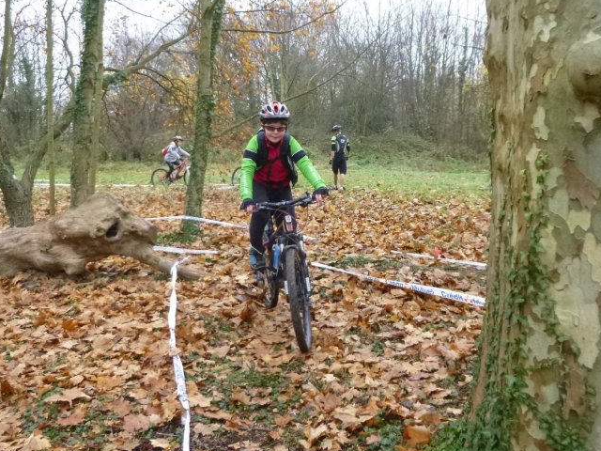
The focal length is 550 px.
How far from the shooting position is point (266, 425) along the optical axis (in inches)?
142

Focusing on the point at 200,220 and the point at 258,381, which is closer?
the point at 258,381

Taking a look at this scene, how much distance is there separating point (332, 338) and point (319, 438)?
1598mm

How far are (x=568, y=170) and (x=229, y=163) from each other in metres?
25.6

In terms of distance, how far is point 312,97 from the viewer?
4077cm

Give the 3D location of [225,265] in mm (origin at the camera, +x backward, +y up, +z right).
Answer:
(-7833, -567, -1055)

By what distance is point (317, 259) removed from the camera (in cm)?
762

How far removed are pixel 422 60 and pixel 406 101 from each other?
3239mm

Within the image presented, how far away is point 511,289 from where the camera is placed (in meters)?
2.00

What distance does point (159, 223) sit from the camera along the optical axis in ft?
37.3

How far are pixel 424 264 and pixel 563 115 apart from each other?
533 centimetres

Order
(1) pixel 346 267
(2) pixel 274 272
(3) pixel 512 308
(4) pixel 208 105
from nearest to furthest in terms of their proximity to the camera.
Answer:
(3) pixel 512 308 → (2) pixel 274 272 → (1) pixel 346 267 → (4) pixel 208 105

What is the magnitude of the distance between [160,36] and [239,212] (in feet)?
31.0

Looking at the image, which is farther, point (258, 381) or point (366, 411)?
point (258, 381)

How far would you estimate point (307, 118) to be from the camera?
42.3 m

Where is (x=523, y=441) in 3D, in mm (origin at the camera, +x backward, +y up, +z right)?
(-1964, -789, 816)

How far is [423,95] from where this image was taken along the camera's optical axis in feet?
136

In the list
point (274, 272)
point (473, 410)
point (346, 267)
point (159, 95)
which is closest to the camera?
point (473, 410)

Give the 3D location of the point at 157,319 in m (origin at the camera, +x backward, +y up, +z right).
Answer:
(-5.71, -0.97, -1.47)

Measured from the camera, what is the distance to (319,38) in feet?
125

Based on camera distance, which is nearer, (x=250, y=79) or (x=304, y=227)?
(x=304, y=227)

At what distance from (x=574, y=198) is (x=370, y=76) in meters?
41.6

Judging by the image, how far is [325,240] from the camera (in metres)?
9.02
